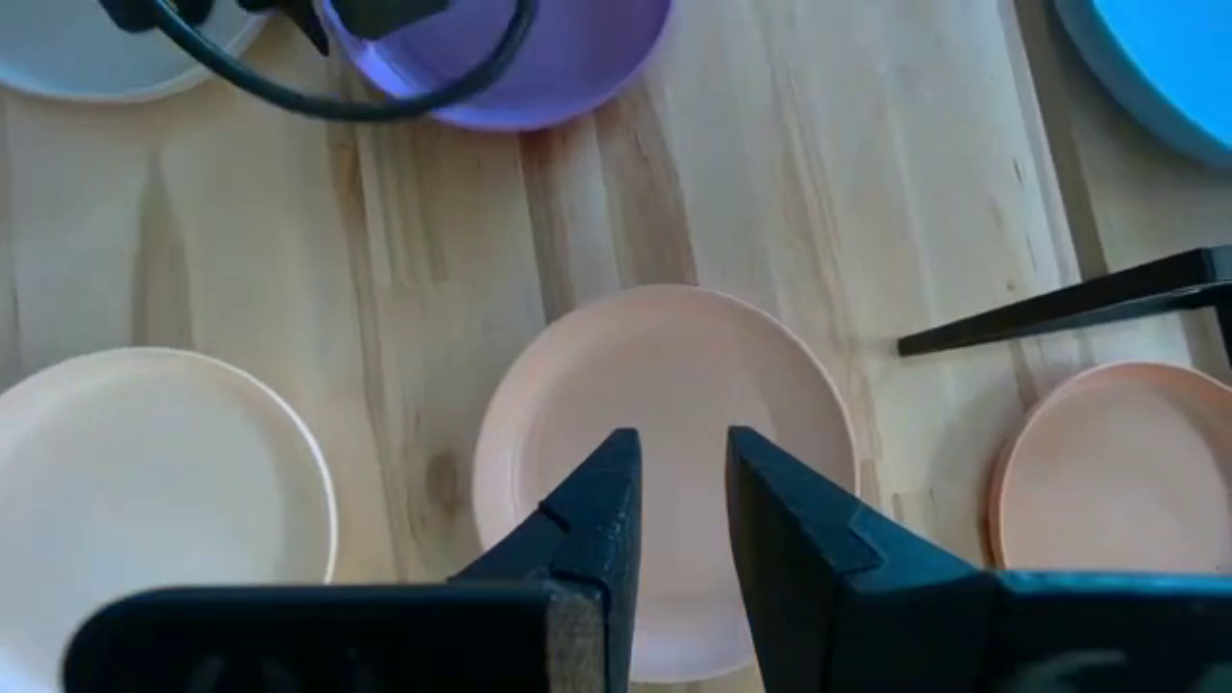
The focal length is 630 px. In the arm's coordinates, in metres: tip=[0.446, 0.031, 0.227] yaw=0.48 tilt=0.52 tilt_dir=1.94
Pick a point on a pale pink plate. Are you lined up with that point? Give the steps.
Pale pink plate: at (663, 462)
Where the gripper would land: (619, 451)
Offset right in the picture ≈ 0.024 m
Offset up in the picture ≈ -0.006 m
Picture right, in the arm's axes = (cos(yaw), sin(yaw)) = (cos(0.48), sin(0.48)) = (0.887, 0.462)
Picture up, in the arm's axes = (-sin(yaw), cos(yaw)) = (-0.462, 0.887)
Move = offset right × picture right + offset up × picture up = 0.024 × (0.887, 0.462) + (-0.006) × (-0.462, 0.887) = (0.024, 0.006) m
Goal = tip + move = (0.446, 0.031) + (0.024, 0.006) = (0.470, 0.037) m
Distance to move = √(0.024² + 0.006²) = 0.025 m
Lined up (within 0.02 m)? 0.025 ≥ 0.02, so no
